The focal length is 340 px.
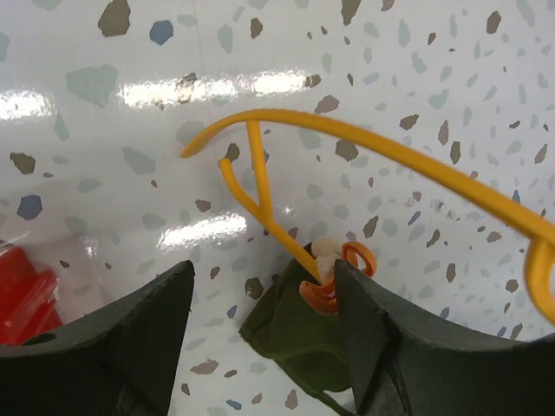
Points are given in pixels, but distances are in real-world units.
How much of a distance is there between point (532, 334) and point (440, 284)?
0.18 meters

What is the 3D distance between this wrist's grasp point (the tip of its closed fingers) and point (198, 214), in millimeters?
105

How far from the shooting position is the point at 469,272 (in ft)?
1.14

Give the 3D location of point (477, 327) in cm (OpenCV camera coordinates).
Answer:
(21.6, 12.9, 37.1)

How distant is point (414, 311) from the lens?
0.09 m

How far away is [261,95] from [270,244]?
11.0 centimetres

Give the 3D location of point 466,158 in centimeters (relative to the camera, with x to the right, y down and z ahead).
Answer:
(17.1, -4.9, 31.2)

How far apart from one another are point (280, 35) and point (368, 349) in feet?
0.69

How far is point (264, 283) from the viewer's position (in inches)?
10.54

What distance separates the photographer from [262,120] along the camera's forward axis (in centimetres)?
23.7

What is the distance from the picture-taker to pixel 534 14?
302mm

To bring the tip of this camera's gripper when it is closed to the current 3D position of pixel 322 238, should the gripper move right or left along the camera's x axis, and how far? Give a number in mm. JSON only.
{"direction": "right", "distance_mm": 39}

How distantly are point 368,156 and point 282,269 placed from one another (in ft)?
0.38

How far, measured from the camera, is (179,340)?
0.416 ft

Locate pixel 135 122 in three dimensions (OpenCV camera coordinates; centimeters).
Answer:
(-9.3, -5.5, 21.1)

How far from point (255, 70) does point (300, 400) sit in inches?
11.11

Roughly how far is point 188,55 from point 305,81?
82 mm

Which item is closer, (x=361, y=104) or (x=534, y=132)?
(x=361, y=104)

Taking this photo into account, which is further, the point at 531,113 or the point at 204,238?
the point at 531,113

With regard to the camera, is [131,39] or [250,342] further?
[250,342]

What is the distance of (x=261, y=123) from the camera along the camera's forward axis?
23.9 cm

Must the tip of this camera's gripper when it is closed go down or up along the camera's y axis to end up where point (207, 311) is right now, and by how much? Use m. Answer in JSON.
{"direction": "down", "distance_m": 0.052}

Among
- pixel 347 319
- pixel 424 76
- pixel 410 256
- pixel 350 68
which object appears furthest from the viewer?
pixel 410 256

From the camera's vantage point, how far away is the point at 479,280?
355 mm

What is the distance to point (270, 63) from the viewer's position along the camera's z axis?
0.760ft

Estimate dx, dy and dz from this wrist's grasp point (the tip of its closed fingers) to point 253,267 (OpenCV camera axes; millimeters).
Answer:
(-15, 19, 113)

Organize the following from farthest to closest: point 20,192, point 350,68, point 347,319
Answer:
point 350,68
point 20,192
point 347,319
